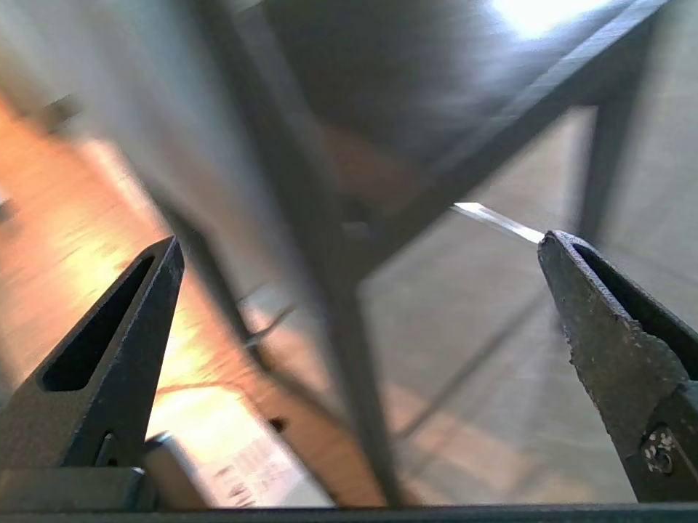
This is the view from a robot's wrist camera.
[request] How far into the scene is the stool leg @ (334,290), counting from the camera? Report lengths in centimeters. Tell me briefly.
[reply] The depth is 27.6 centimeters.
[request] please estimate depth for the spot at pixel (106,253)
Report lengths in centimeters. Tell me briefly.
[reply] Around 116.9 centimeters.
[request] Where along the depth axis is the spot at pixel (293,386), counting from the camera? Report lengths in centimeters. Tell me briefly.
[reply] Roughly 83.4 centimeters.
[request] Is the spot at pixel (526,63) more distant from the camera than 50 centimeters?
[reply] No.
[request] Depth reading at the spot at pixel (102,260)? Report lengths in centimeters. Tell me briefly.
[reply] Approximately 115.1 centimeters.
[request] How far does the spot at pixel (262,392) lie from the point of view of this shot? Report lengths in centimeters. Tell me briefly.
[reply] Around 83.9 centimeters.
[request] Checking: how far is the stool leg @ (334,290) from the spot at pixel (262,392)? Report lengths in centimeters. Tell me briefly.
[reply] Roughly 62.2 centimeters.
